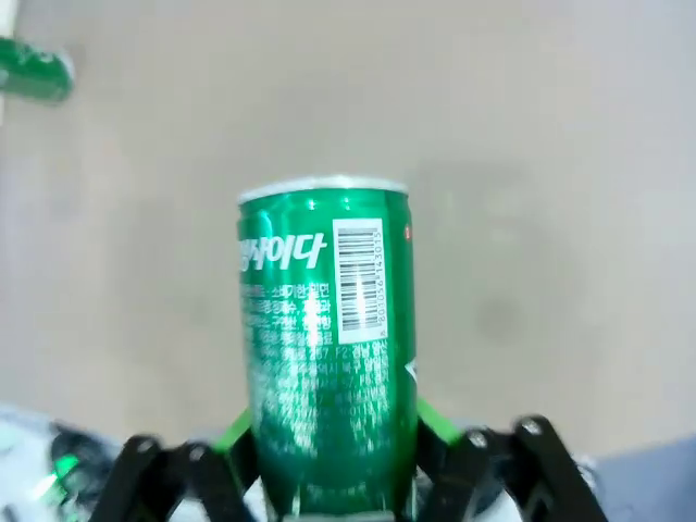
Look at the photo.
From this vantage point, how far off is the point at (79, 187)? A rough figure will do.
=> about 305 mm
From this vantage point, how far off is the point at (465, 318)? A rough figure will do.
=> about 293 mm
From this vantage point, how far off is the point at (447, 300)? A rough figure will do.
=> about 292 mm
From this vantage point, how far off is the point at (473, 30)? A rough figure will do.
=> about 259 mm
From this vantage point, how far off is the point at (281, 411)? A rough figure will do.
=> about 95 mm
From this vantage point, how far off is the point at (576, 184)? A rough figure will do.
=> about 270 mm
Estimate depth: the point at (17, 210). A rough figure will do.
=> about 315 mm
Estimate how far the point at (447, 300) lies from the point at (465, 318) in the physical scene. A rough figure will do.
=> about 21 mm
